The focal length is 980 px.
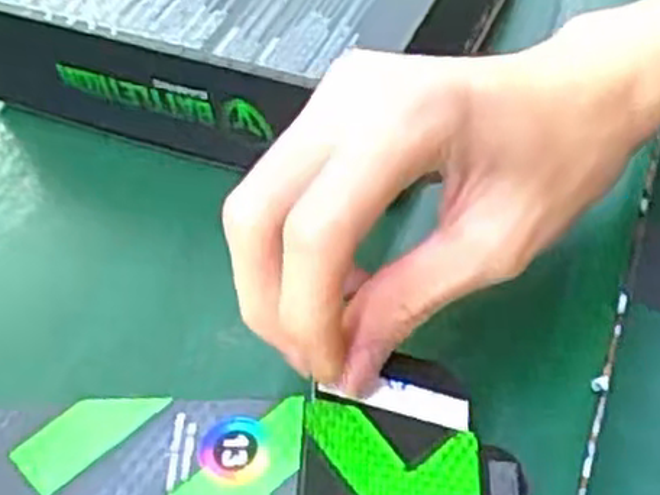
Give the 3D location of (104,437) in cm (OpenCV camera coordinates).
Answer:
(-5.8, 4.9, 26.1)

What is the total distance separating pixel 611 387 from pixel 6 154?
10.04 inches

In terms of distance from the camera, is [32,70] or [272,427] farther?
[32,70]

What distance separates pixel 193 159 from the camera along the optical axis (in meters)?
0.388

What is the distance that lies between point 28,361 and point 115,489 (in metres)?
0.135

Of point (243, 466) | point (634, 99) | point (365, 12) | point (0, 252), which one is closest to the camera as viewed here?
point (243, 466)

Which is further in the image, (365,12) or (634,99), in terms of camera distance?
(365,12)

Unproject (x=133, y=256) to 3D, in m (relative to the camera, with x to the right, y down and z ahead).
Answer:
(-0.073, 0.003, 0.374)

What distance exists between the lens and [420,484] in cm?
26.4

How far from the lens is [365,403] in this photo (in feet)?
0.901

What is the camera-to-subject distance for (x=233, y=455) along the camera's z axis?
10.03 inches

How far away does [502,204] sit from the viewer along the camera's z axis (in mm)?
263

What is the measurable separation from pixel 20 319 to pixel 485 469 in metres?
0.193

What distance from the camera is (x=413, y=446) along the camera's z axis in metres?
0.272

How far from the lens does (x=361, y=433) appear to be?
0.267 m

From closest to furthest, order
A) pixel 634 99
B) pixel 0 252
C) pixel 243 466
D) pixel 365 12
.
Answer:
pixel 243 466
pixel 634 99
pixel 365 12
pixel 0 252

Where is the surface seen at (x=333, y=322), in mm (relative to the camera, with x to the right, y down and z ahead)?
(1, 19, 251)

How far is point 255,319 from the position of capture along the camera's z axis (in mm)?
271

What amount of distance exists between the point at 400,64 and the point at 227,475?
11.7cm

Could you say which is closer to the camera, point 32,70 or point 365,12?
point 365,12

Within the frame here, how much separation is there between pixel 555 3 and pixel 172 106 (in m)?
0.176

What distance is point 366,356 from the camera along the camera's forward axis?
26.9 cm

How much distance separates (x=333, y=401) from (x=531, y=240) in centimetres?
7.0
